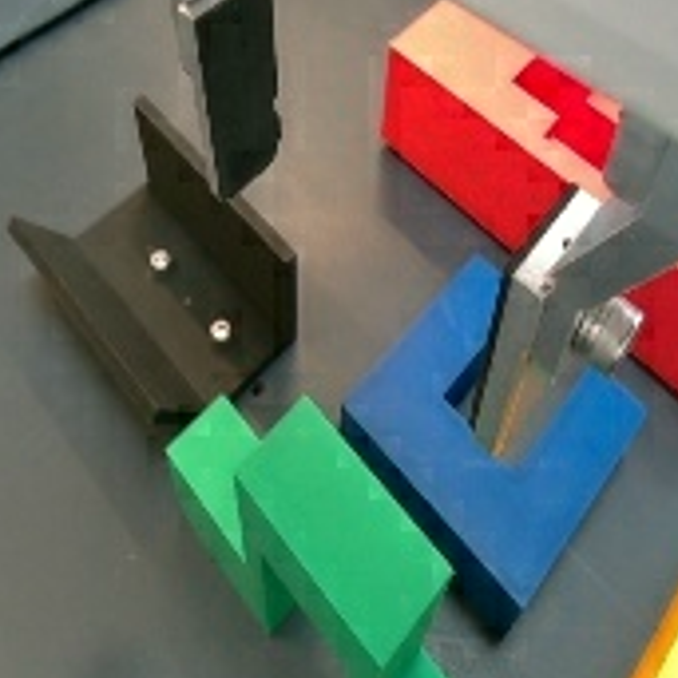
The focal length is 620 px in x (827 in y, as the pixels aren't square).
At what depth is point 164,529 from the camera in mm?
274

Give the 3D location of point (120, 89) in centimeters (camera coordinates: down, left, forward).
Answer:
(-12.3, 14.4, 41.4)

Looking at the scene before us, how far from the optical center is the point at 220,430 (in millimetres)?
249

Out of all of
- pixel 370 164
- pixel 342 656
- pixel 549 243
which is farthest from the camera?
pixel 370 164

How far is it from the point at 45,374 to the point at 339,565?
207 mm

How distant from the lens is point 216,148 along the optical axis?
0.167m

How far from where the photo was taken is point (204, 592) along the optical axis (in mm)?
262

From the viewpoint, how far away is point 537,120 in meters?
0.332

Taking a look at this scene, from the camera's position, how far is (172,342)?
31.4 cm

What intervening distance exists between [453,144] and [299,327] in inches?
4.66

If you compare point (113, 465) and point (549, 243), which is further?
point (113, 465)

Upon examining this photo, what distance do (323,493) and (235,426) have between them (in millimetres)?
81

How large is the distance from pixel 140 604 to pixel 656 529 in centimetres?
23.6

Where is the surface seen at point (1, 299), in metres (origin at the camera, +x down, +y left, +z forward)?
(-0.016, 0.182, 0.330)

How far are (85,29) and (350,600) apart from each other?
1.298ft

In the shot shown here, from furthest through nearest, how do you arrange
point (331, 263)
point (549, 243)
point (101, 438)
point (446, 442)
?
1. point (331, 263)
2. point (101, 438)
3. point (446, 442)
4. point (549, 243)

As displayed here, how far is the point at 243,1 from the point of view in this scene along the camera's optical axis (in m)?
0.153

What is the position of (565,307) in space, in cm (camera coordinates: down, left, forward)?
(-0.4, -3.9, 10.7)

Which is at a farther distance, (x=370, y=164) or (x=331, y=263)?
(x=370, y=164)

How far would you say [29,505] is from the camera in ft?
0.905

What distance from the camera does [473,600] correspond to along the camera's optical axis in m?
0.261

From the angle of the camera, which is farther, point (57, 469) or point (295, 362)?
point (295, 362)

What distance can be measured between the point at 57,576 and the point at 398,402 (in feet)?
0.526
